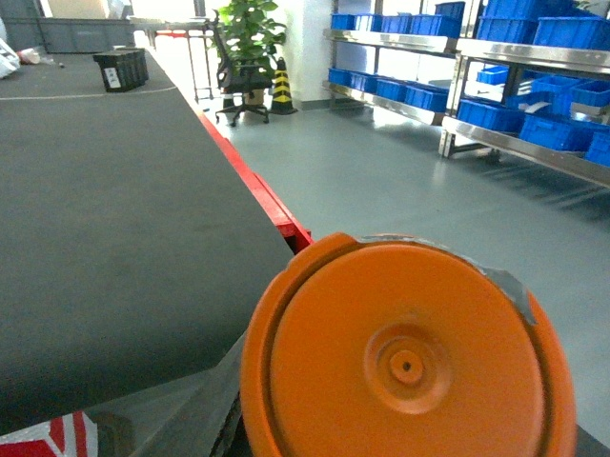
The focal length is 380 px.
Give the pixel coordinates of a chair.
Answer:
(233,80)

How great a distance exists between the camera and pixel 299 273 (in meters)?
0.072

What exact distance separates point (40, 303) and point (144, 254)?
0.129m

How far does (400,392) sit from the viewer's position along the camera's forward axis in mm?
66

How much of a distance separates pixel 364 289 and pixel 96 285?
470mm

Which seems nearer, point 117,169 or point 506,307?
point 506,307

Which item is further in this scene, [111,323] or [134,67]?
[134,67]

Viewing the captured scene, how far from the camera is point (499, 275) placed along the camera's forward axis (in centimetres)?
7.1

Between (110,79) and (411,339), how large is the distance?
1.692 metres

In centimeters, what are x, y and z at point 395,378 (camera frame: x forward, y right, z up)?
(6.7, 1.5, -2.5)

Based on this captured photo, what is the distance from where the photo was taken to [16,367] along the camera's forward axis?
0.357 meters

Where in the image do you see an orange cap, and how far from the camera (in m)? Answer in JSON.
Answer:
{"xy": [410, 357], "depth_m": 0.068}

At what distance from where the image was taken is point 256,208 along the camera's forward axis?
64.1 centimetres

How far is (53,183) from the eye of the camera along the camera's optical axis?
0.715 m

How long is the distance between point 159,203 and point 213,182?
0.119 m

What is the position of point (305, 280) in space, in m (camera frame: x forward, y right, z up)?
(0.071, -0.001, -0.008)

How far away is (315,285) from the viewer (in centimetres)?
7.0

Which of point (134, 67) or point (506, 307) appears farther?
point (134, 67)

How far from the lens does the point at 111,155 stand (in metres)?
0.852
